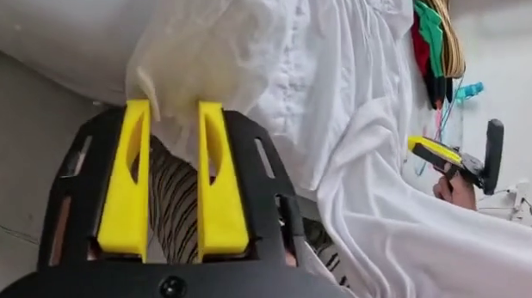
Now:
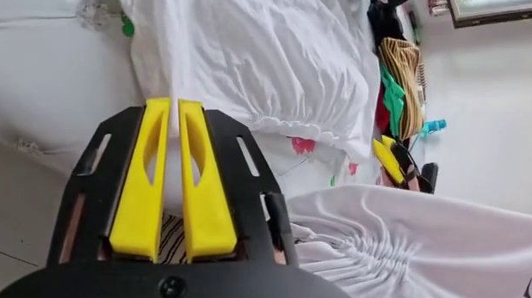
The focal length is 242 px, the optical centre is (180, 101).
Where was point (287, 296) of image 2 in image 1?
on the gripper
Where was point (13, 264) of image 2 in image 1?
[21, 243]
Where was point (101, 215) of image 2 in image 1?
on the gripper
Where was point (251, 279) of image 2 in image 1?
on the gripper
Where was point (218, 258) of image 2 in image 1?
on the gripper
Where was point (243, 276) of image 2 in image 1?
on the gripper
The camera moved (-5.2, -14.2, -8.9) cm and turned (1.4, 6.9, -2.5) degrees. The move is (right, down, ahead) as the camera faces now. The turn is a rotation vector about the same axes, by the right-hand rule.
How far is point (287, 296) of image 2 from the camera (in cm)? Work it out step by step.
Same point in image 1: it moves with the camera, so can't triangulate
Estimated depth ≈ 4.2 cm
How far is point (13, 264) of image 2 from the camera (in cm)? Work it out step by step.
Same point in image 1: (21, 243)
Lens distortion: too large to triangulate
Estimated depth ≈ 81.0 cm
